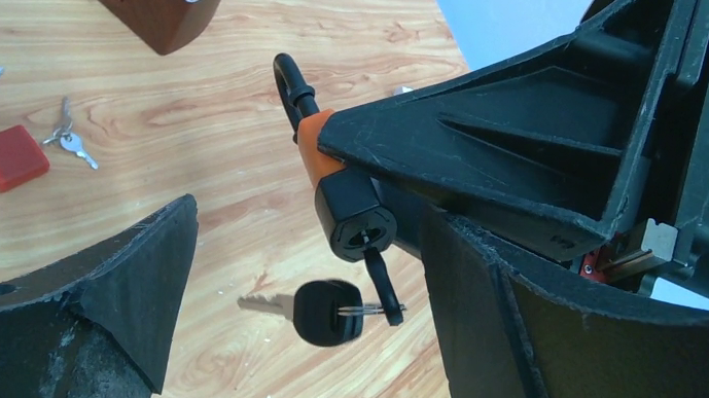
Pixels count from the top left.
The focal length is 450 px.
The Euclidean distance from the gripper fingertips to the black-headed key near (379, 270) is 3.1 cm.
